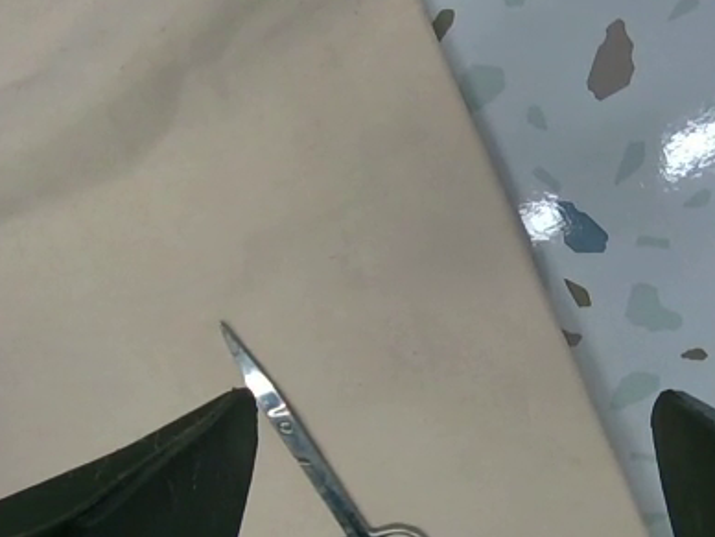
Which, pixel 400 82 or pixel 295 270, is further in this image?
pixel 295 270

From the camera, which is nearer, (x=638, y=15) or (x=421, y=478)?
(x=638, y=15)

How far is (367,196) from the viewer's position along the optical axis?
0.25 metres

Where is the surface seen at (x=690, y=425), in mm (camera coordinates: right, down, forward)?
(57, 27, 117)

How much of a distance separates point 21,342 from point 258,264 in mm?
110

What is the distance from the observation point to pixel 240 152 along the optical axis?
252 mm

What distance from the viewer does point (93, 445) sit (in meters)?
0.32

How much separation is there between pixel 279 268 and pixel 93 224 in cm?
6.9

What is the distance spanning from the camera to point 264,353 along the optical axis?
281mm

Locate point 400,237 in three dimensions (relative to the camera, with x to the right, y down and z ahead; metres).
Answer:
(0.015, -0.010, 0.249)

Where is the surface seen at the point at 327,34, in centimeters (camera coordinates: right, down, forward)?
(-0.9, -7.1, 23.1)

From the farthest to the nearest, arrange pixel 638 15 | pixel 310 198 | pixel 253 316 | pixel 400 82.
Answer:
pixel 253 316 > pixel 310 198 > pixel 400 82 > pixel 638 15

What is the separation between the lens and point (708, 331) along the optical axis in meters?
0.23

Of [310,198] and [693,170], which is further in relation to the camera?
[310,198]

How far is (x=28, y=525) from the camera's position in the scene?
0.272 ft

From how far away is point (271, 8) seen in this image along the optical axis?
23.2 cm

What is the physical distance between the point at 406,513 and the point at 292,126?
0.16m

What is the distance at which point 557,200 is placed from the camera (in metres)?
0.23

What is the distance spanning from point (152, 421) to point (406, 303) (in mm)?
123

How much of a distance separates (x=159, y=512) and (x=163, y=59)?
0.581ft

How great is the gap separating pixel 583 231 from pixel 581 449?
0.282 ft

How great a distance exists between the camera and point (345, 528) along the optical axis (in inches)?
11.97

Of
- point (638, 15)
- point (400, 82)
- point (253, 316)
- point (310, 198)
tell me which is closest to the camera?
point (638, 15)
